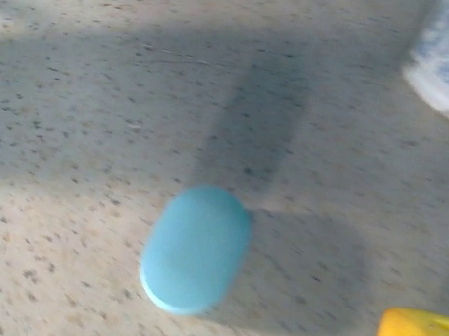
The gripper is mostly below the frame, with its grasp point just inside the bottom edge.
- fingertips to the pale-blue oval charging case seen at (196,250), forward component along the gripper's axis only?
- 70mm
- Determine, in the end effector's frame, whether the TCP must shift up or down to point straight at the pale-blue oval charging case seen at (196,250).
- down
